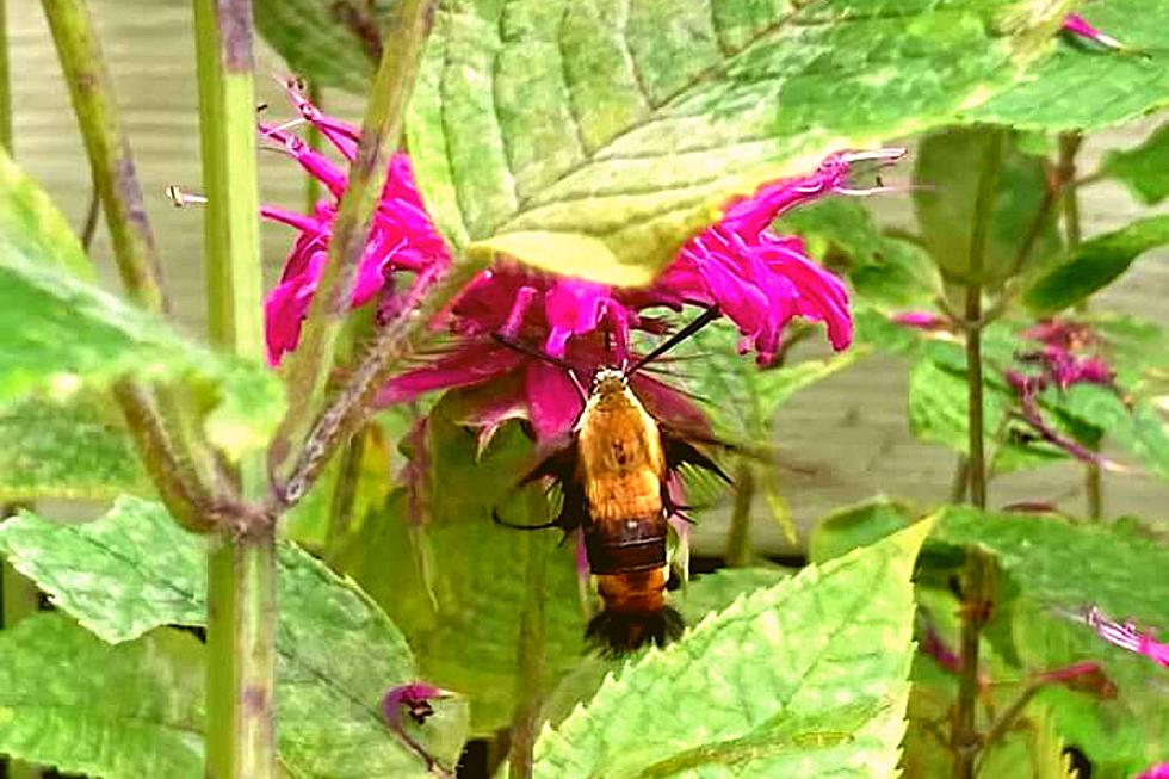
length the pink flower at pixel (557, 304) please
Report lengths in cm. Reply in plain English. About 7.5cm.
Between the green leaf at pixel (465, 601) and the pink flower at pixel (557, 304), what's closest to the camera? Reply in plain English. Going with the pink flower.
